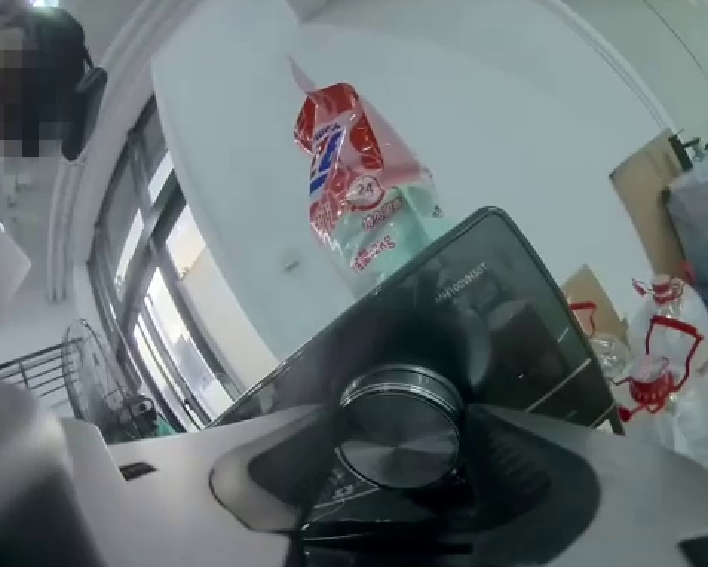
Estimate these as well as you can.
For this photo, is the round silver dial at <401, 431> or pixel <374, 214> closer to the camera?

the round silver dial at <401, 431>

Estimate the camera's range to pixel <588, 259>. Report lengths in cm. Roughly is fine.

61 cm

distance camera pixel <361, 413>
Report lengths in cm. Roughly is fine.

9 cm

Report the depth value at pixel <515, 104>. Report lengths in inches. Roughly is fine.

25 in

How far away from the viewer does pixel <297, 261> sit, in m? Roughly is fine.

1.02 m

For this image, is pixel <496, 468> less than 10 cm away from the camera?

yes

